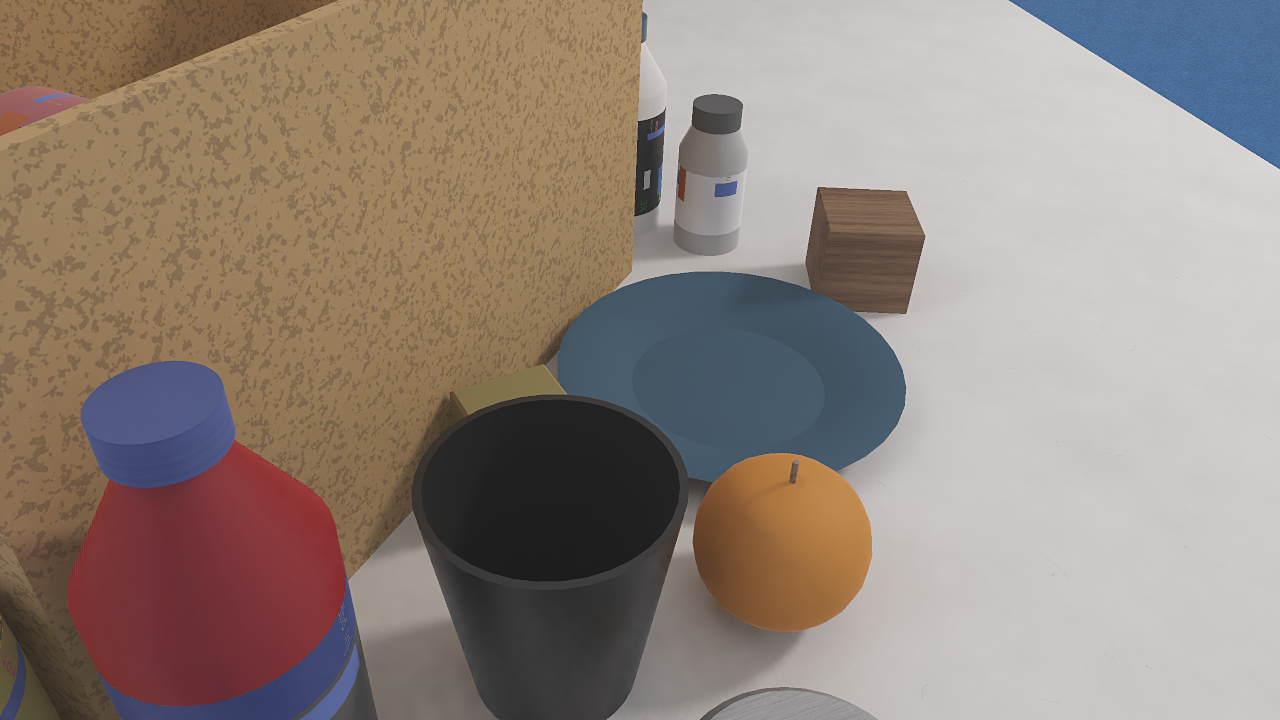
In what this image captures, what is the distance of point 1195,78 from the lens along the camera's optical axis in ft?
11.664

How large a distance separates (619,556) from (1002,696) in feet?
0.508

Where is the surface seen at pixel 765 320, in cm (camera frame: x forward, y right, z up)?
(54.9, 7.1, 2.2)

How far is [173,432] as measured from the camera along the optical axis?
0.212m

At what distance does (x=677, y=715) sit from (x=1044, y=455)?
0.780 ft

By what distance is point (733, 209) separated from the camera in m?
0.604

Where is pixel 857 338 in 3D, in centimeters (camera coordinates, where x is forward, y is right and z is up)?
(52.6, 11.8, 1.2)

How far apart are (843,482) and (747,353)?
165mm

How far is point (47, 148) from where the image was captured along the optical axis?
8.85 inches

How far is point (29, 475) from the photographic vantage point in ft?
0.805

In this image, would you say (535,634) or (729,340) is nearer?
(535,634)

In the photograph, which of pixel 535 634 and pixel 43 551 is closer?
pixel 43 551

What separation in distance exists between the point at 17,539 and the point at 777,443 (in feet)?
1.045

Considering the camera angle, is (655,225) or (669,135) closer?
(655,225)

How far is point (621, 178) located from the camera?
54.3 centimetres

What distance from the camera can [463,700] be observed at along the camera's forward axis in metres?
0.357

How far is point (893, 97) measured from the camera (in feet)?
2.775

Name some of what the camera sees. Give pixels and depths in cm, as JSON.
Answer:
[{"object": "plate", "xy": [738, 369], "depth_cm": 51.8}, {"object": "cup", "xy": [548, 525], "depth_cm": 37.4}]
